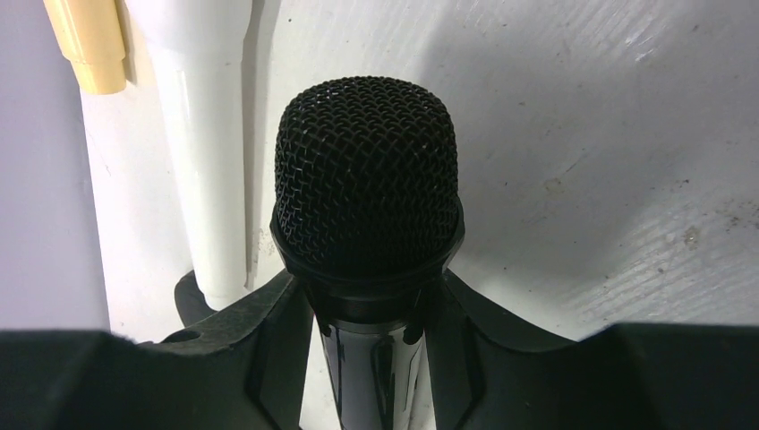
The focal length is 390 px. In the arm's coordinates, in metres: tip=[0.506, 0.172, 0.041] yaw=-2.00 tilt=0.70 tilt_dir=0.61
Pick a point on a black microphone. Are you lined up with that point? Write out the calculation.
Black microphone: pixel (367, 219)
Where the gripper would land if it went straight down: (404, 232)
Gap right in the image ~ 0.023 m (as if seen from straight overhead; perspective puts the point's pixel left of the landing spot)
Gap up in the image ~ 0.043 m
Image right, in the arm's axes = (cos(yaw), sin(yaw)) = (cos(-2.00), sin(-2.00)) = (-0.416, -0.909)
Image up, in the arm's axes = (-sin(yaw), cos(yaw)) = (0.909, -0.416)
Move = gap right * image right + gap up * image up = 0.023 * (-0.416, -0.909) + 0.043 * (0.909, -0.416) = (0.030, -0.039) m
New position = tip + move = (0.506, 0.172) + (0.030, -0.039) = (0.536, 0.133) m
Distance to move = sqrt(0.030**2 + (-0.039)**2) = 0.049 m
Lined up (within 0.02 m)? 0.049 >= 0.02, so no
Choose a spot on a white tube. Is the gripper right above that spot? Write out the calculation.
White tube: pixel (193, 29)
Where the gripper would land if it went straight down: (404, 232)
Gap right in the image ~ -0.071 m
Gap up in the image ~ 0.078 m
Image right, in the arm's axes = (cos(yaw), sin(yaw)) = (cos(-2.00), sin(-2.00)) = (-0.416, -0.909)
Image up, in the arm's axes = (-sin(yaw), cos(yaw)) = (0.909, -0.416)
Move = gap right * image right + gap up * image up = -0.071 * (-0.416, -0.909) + 0.078 * (0.909, -0.416) = (0.100, 0.032) m
New position = tip + move = (0.506, 0.172) + (0.100, 0.032) = (0.606, 0.204) m
Distance to move = sqrt(0.100**2 + 0.032**2) = 0.105 m
Lined up (within 0.02 m)? 0.105 >= 0.02, so no
